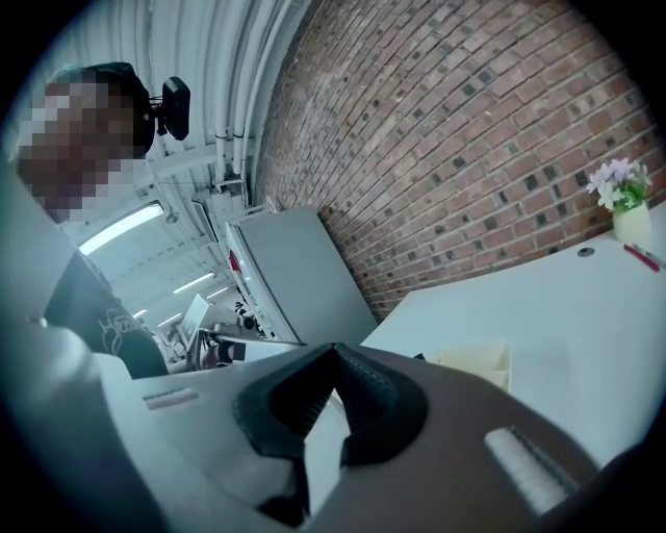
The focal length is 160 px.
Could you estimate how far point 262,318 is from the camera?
1160 millimetres

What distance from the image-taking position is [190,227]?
7.263 ft

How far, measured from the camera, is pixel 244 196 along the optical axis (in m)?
1.941

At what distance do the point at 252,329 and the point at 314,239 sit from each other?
79.3 cm

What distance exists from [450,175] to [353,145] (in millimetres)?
475

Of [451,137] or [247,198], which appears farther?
[247,198]

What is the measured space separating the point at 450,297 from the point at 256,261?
2.841 ft

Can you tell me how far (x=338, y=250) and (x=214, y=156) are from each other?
66.48 inches

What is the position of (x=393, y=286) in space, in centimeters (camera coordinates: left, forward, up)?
(-35.0, 86.1, -12.5)

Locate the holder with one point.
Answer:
[479, 365]

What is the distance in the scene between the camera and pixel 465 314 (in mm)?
369

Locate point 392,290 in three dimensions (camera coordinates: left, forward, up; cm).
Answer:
(-35.1, 87.6, -15.2)

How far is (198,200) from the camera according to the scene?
1608 millimetres

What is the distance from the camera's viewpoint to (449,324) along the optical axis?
1.262ft

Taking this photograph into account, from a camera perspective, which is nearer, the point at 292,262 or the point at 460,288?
the point at 460,288

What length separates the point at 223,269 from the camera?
10.804 feet

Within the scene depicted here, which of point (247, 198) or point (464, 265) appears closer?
point (464, 265)

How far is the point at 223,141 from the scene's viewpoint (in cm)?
101.6
